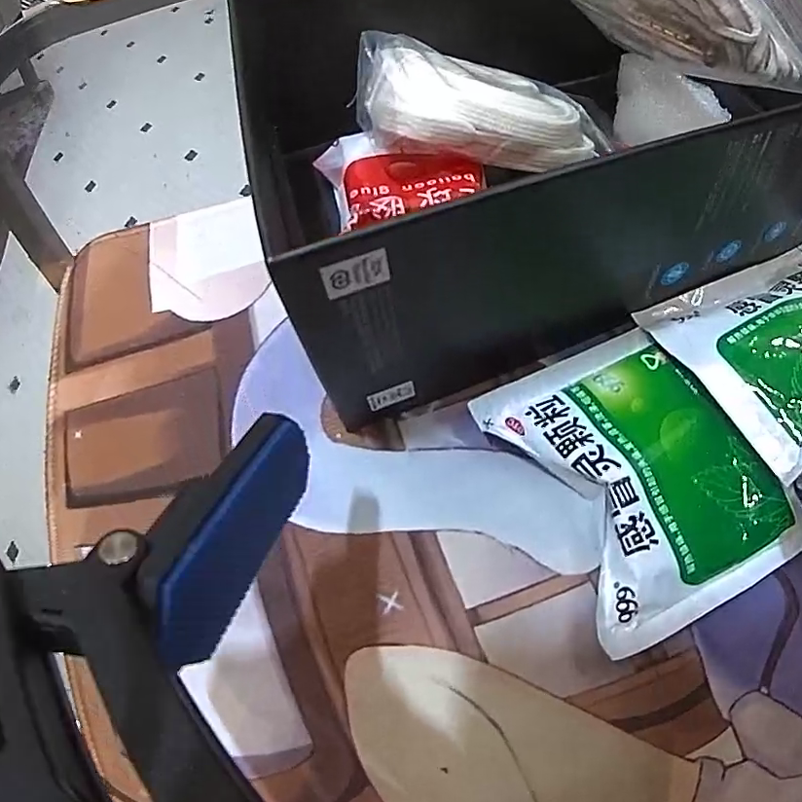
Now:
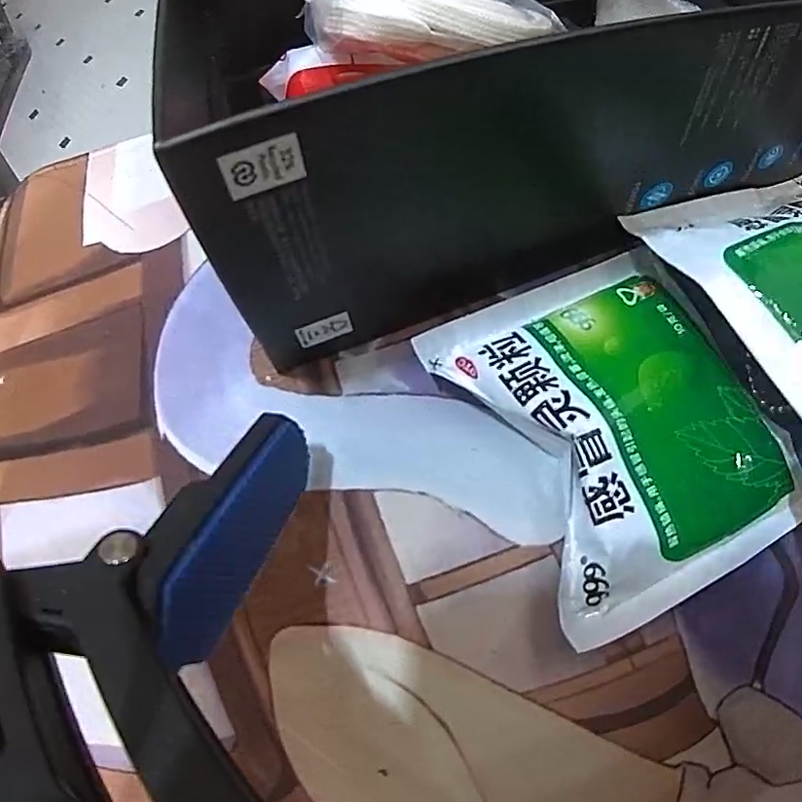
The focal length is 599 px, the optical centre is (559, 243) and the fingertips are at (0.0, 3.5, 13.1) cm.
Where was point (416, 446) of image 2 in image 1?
[471, 492]
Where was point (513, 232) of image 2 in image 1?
[552, 308]
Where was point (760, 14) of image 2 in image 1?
[761, 122]
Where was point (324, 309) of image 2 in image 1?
[393, 379]
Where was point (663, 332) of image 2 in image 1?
[680, 392]
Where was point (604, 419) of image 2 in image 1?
[632, 467]
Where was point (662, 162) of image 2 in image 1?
[678, 247]
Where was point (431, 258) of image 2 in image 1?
[482, 332]
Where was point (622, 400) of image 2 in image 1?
[647, 451]
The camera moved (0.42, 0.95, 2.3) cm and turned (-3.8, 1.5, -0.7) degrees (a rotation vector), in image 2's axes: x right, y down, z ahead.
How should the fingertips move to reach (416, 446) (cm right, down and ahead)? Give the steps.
Match in image 1: (471, 492)
Lens distortion: significant, but it mostly cancels in the depth
With the camera's turn undone = (471, 492) rotated by (3.8, -1.5, 0.7) degrees = (455, 446)
Shift in x = 455 - 416 = 39 px
Pixels from centre = 455 - 559 = -104 px
Depth = (focal length × move right - pixels from centre × move ahead) / shift = (599 × 0.42 - (-104) × 2.3) / 39 = (251.58 - (-239.2)) / 39 = 490.78 / 39 = 12.6 cm
Right of the camera ≈ -3.2 cm
Down from the camera ≈ 4.5 cm
From the fingertips = (right, down, depth) - fingertips = (-3.2, 4.5, 12.6) - (0.0, 3.5, 13.1) = (-3.2, 1.0, -0.5) cm
If I closed now, would that point be between the fingertips? maybe
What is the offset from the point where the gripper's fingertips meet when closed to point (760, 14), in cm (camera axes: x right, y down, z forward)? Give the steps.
Match in image 1: (761, 122)
Lens distortion: too large to triangulate
Estimated depth ≈ 11.1 cm
Right of the camera ≈ 4.1 cm
Down from the camera ≈ -4.7 cm
From the fingertips = (right, down, depth) - fingertips = (4.1, -4.7, 11.1) - (0.0, 3.5, 13.1) = (4.1, -8.2, -2.0) cm
If I closed now, would that point be between the fingertips? no
